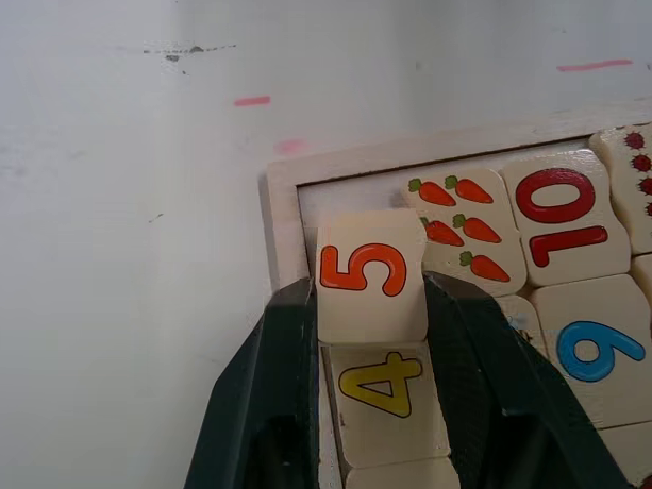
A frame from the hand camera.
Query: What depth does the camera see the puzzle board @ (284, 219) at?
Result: Roughly 12.4 cm from the viewpoint.
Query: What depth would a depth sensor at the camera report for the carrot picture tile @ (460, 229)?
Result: Roughly 11.5 cm.
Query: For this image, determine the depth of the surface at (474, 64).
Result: 13.2 cm or so.
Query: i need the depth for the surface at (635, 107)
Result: It's about 12.2 cm away.
